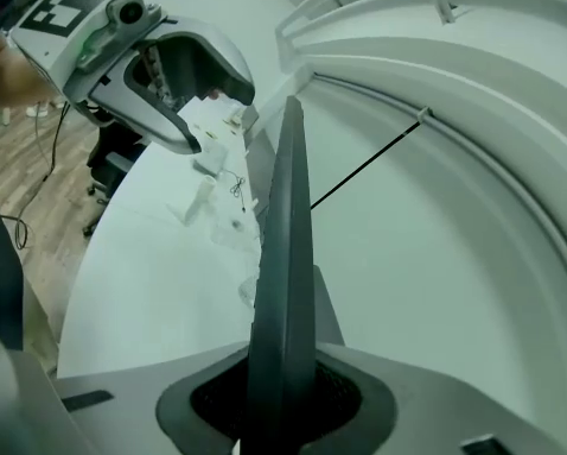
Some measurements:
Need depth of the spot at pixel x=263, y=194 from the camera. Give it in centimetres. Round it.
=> Roughly 89 cm.
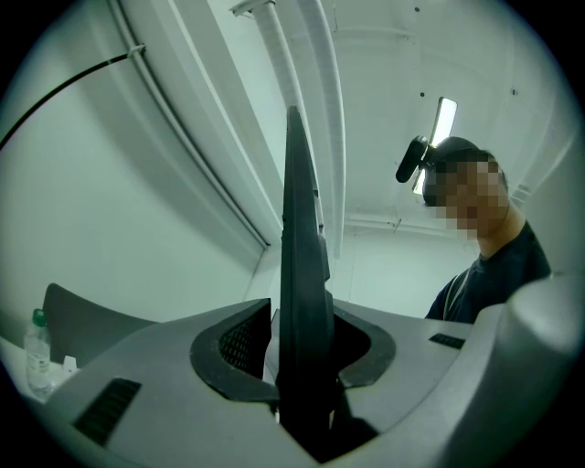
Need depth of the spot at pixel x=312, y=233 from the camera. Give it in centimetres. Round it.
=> Roughly 9 cm.
